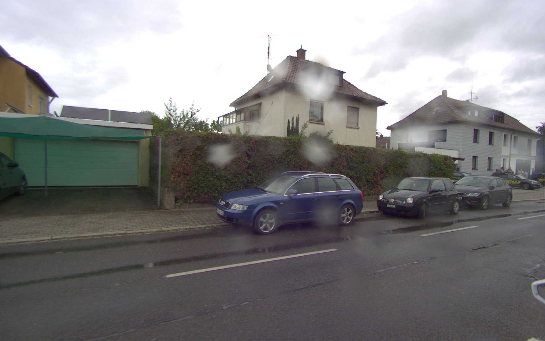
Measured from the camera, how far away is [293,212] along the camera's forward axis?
7.13 metres

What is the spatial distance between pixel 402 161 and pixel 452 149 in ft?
61.0

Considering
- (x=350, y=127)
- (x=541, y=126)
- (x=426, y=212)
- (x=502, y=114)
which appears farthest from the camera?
(x=541, y=126)

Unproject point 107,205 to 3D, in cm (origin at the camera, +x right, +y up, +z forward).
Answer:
(-539, -101, 902)

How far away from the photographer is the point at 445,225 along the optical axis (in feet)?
26.7

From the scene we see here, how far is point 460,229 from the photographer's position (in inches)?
296

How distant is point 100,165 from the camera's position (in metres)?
12.7

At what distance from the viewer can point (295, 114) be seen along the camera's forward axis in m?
18.6

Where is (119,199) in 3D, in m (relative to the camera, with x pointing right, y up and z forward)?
(-5.50, -0.92, 9.95)

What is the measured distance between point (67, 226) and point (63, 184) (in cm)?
698

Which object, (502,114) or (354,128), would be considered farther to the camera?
(502,114)

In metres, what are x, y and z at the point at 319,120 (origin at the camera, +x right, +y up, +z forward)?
(3.17, 3.53, 19.74)

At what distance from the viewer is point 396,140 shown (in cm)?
3572

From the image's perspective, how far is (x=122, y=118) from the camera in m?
12.9

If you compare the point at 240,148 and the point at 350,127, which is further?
the point at 350,127

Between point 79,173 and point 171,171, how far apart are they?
6251 millimetres

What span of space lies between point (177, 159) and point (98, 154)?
6.14 m

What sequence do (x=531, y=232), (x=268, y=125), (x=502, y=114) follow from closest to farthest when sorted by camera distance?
(x=531, y=232) → (x=268, y=125) → (x=502, y=114)

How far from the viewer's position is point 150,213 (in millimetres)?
8285

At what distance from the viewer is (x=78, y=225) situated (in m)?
6.73

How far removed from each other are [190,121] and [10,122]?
1011 centimetres

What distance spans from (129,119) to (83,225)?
752 cm

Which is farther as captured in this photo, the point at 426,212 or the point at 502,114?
the point at 502,114
